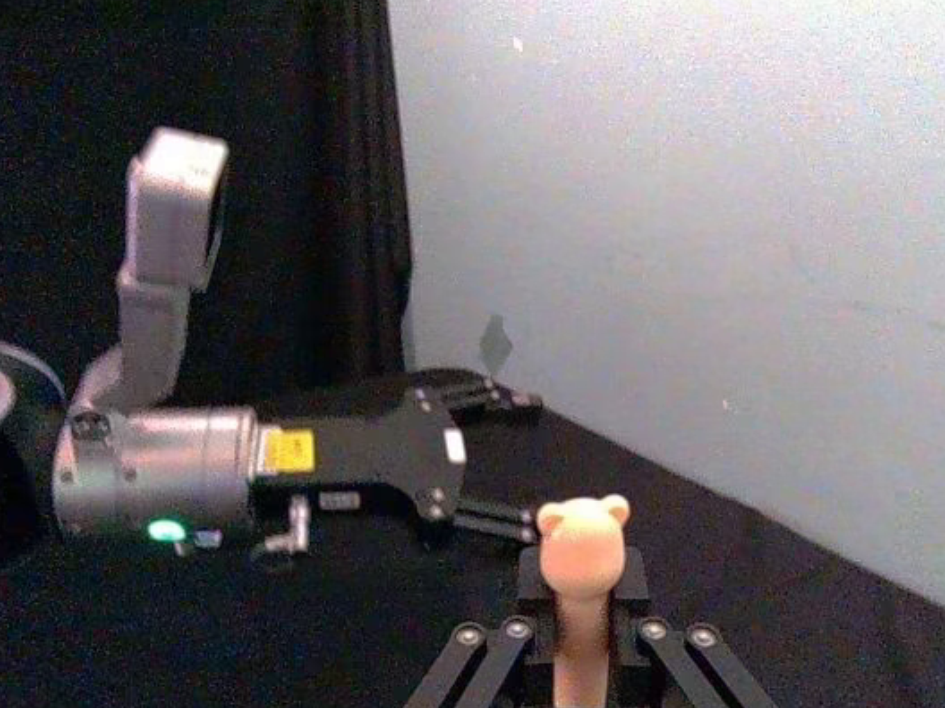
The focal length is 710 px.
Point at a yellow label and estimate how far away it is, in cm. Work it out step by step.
Location: (290, 449)
Endpoints: (265, 451), (314, 451)
Apparent span = 314 − 265 = 49 px
Actual span ≈ 2.1 cm
Distance from the camera = focal length × actual span / apparent span = 710 × 2.1 / 49 = 30.4 cm
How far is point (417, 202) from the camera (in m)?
0.927
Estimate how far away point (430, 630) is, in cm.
42.9
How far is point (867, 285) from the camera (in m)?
0.460
